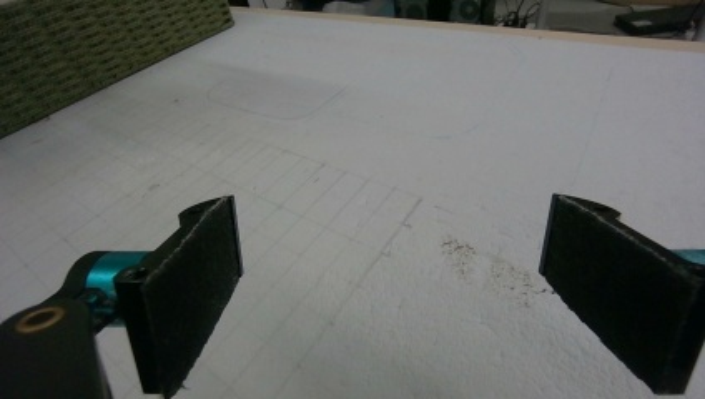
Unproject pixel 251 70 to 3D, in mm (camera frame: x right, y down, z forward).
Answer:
(-113, -144, 406)

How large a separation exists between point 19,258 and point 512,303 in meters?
0.30

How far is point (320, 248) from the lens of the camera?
0.676ft

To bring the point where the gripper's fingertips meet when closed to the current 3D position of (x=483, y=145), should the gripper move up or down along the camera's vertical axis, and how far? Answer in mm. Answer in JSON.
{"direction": "up", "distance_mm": 44}

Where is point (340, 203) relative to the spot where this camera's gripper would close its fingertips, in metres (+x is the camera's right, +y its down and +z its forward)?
(-0.016, -0.004, 0.118)

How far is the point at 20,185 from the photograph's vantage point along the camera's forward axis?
0.30 metres

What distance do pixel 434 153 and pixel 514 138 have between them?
57 millimetres

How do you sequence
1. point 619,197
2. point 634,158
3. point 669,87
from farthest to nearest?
point 669,87 → point 634,158 → point 619,197

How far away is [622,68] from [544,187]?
17.2 cm

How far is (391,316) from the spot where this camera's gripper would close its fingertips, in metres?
0.08

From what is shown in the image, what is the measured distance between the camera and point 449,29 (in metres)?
0.41

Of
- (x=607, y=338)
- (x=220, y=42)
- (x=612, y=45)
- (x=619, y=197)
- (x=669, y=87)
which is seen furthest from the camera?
(x=220, y=42)

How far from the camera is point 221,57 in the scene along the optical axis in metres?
0.45

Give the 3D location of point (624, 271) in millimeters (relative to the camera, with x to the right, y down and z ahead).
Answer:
(53, 14, 70)

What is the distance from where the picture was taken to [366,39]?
42.6cm

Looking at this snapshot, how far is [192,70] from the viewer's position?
434 mm

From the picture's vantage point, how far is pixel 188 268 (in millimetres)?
72

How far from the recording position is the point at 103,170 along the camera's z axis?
29.9cm

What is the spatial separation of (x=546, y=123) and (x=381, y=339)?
0.20m

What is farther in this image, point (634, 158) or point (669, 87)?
point (669, 87)

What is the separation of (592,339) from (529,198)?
85 mm

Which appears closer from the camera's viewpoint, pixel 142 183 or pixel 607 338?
pixel 607 338

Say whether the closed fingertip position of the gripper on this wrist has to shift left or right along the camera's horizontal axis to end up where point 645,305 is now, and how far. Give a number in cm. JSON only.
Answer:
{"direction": "right", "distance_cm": 4.5}

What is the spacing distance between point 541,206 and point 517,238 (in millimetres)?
29

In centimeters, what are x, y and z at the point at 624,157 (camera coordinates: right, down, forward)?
(17.1, -2.6, 22.5)

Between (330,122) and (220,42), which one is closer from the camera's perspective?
(330,122)

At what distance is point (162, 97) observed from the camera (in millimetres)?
388
